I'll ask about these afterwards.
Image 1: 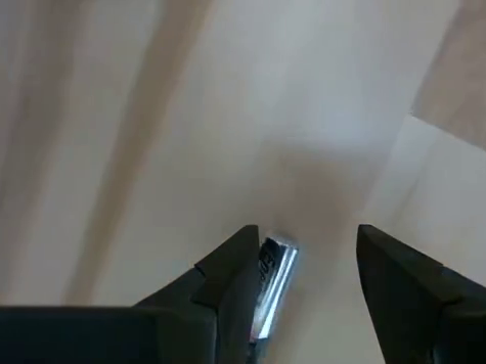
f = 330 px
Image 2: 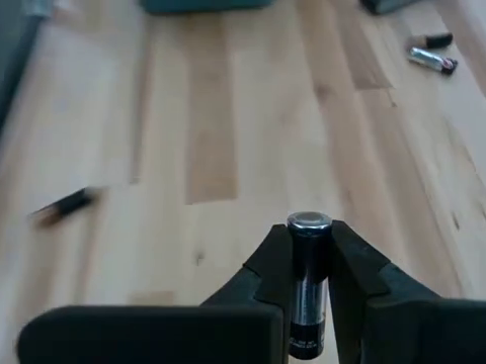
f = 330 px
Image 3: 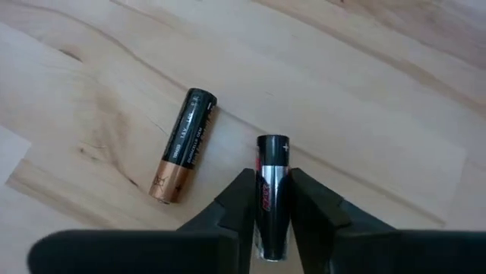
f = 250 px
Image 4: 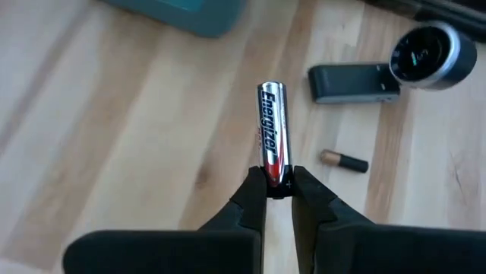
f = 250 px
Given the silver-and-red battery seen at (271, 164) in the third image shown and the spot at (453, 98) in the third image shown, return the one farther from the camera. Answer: spot at (453, 98) in the third image shown
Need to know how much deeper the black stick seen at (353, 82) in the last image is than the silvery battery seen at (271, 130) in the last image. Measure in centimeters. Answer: 17.1
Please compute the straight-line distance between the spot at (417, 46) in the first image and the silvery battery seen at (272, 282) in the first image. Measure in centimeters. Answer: 9.1
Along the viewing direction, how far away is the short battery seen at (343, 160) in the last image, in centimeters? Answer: 25.7
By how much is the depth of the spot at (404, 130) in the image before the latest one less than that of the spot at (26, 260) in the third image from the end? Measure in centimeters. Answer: 16.6
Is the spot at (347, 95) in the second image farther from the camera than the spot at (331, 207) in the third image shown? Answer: Yes.
